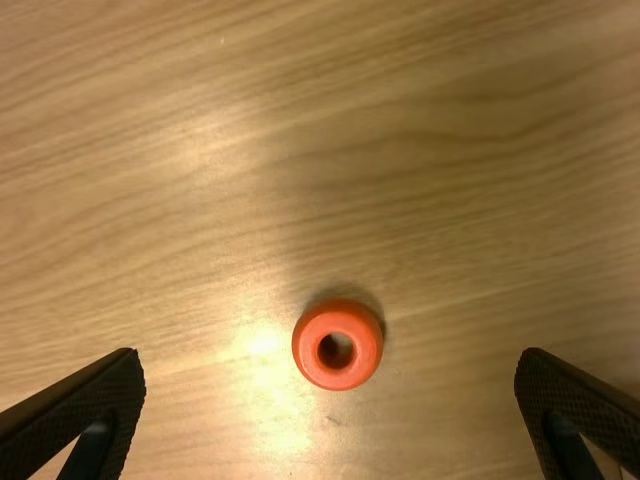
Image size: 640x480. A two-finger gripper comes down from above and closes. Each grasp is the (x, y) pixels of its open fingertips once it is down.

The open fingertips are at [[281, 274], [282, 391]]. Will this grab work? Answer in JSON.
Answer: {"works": false, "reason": "slips"}

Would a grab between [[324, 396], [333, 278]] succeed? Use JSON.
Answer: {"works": true}

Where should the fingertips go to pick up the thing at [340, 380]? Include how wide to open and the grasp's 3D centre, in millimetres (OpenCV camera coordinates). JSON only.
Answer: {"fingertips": [[275, 331], [401, 346]], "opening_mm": 63, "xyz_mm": [7, 50, 195]}

